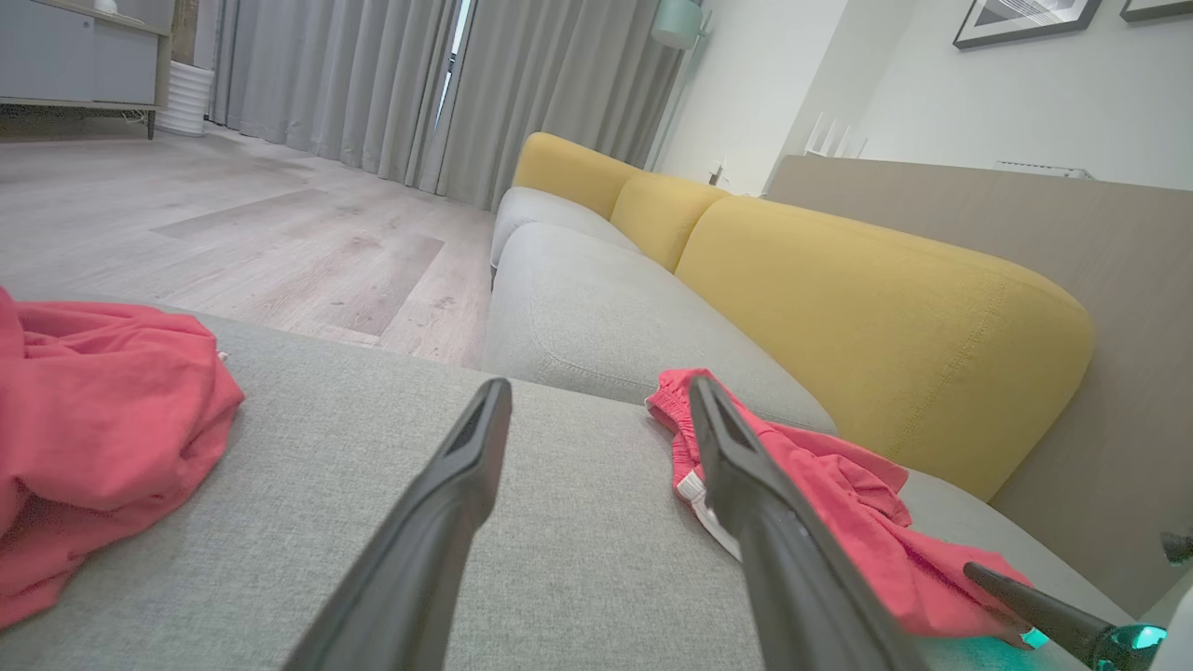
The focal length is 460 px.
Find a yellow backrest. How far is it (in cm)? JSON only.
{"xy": [929, 338], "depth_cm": 70.6}
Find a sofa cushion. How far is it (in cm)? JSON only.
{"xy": [598, 322], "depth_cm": 71.0}
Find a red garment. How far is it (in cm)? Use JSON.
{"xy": [122, 397], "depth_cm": 17.8}
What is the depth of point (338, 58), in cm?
289.8
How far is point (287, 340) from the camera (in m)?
0.354
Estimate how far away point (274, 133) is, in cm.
297.5
